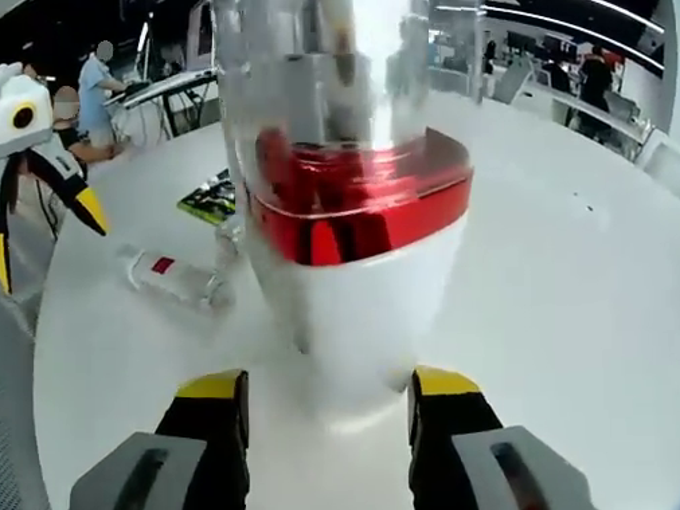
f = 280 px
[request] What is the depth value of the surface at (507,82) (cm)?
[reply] Approximately 145.7 cm.
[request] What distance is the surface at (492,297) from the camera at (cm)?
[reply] Approximately 17.9 cm.
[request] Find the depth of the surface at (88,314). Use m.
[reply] Approximately 0.171 m.
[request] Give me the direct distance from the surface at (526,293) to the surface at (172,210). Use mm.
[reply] Approximately 360 mm.
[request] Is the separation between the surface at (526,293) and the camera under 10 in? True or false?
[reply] True.
